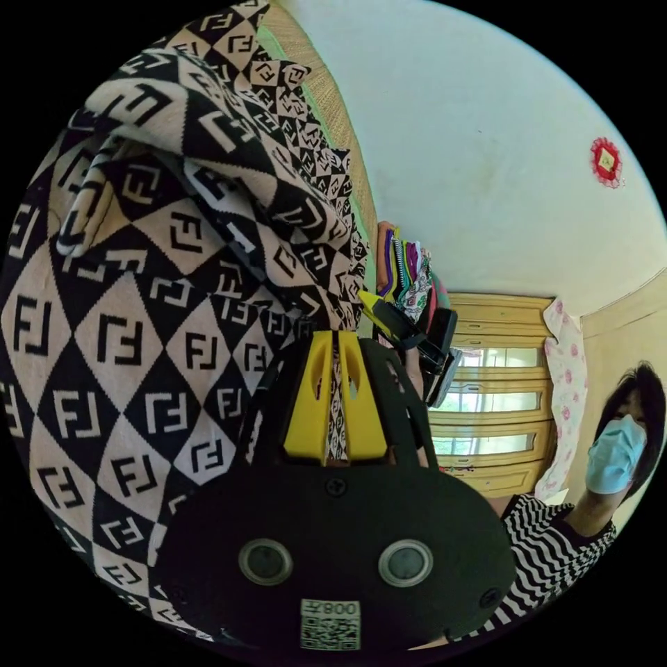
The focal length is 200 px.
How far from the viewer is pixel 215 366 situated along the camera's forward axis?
0.109 meters

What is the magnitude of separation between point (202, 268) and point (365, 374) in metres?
0.101

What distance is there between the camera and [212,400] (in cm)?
10.4

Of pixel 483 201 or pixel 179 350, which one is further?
pixel 483 201

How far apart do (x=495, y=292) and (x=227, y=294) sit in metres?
1.971

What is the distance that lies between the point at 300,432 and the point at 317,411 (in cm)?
1.1

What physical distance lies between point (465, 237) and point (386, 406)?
1139mm

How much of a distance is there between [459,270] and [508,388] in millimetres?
1073

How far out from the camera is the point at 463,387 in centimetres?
136.5

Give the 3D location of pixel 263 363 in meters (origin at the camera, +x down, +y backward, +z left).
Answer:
(0.020, -0.153, 0.061)

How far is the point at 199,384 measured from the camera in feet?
0.317

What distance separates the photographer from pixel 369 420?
0.071 m

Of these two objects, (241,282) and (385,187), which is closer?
(241,282)

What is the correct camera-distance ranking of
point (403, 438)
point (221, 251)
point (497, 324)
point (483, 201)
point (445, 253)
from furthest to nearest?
point (497, 324)
point (445, 253)
point (483, 201)
point (221, 251)
point (403, 438)

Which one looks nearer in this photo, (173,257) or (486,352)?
(173,257)

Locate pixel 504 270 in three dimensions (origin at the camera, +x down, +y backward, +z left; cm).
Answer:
(-48.0, -102.3, -116.6)

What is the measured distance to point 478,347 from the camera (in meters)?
1.366

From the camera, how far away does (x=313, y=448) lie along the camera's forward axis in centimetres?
6.3

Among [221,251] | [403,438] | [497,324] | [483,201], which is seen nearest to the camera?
[403,438]

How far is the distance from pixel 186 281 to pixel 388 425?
115mm

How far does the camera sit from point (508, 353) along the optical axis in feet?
4.194

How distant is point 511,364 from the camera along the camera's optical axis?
125.9 cm

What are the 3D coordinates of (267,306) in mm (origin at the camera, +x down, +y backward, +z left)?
(-25, -144, 54)
